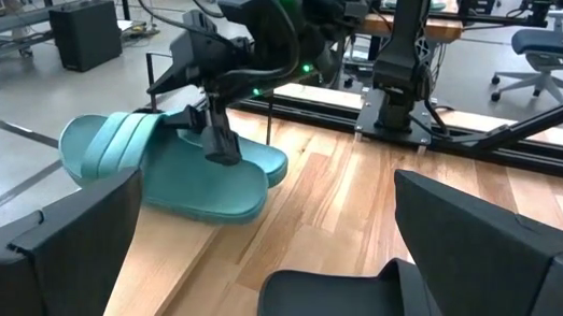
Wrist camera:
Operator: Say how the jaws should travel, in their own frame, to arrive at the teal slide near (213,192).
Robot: Left: 4.3 centimetres, down: 15.7 centimetres and forward: 25.9 centimetres.
